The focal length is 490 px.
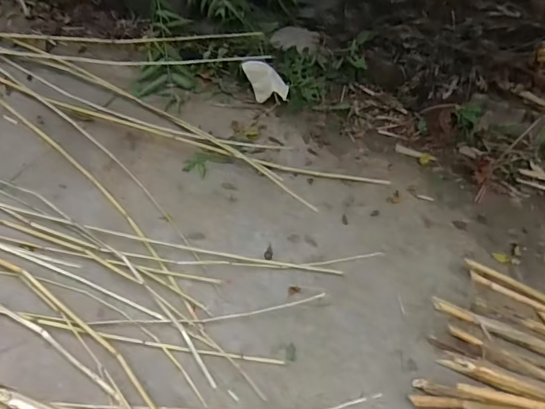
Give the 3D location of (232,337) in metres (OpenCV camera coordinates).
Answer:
(-0.075, 0.249, 0.919)

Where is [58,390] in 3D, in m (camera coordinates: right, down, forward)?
(-0.379, 0.329, 0.865)

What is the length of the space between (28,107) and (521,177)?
1.343m

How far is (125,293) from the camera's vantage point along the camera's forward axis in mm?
964

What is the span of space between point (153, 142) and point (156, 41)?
0.385m

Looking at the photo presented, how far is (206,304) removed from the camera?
97.5 cm

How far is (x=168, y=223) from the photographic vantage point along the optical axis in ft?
3.588

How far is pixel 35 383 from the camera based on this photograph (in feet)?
2.892

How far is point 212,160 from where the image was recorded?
124.5cm

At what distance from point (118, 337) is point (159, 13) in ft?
3.259

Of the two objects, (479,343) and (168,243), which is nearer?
(479,343)

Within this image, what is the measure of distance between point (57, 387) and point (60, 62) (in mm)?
1001

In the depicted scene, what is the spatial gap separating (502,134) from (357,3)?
933 mm

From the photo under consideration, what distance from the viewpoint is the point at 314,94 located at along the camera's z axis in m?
1.440

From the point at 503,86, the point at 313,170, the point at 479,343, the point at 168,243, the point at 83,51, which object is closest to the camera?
the point at 479,343

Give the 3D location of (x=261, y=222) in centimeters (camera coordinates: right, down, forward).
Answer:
(-2.6, 4.1, 112.4)

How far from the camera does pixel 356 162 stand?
1.286m

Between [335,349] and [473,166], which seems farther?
[473,166]

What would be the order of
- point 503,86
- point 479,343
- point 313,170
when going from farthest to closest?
point 503,86 → point 313,170 → point 479,343

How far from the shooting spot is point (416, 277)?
1.043 m

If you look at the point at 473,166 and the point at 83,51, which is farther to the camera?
the point at 83,51

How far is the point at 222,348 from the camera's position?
904 mm

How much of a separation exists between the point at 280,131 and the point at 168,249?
0.483 meters
